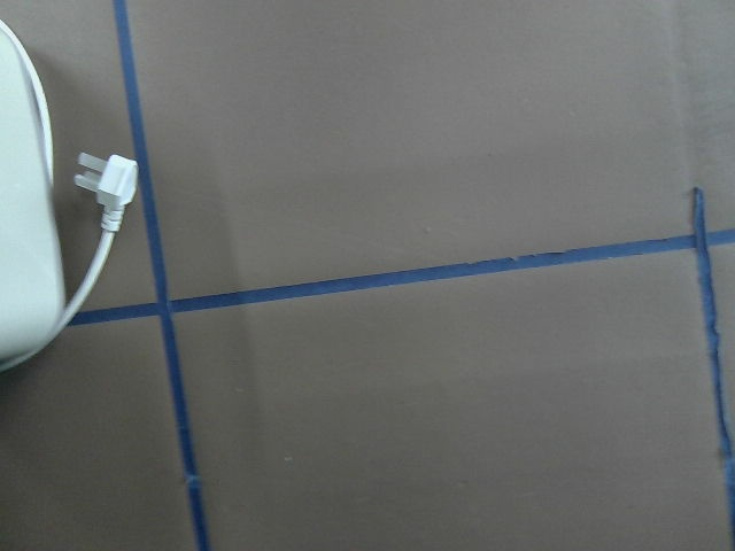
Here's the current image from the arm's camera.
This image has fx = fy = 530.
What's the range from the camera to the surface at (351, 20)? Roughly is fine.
40 cm

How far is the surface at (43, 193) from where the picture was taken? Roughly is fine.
39 cm

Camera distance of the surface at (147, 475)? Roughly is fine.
41 cm

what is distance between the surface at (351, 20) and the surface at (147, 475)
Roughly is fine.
38 cm

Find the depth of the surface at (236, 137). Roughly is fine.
40 cm

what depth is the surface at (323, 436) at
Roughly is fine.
41 cm

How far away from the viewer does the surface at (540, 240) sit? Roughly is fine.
39 cm

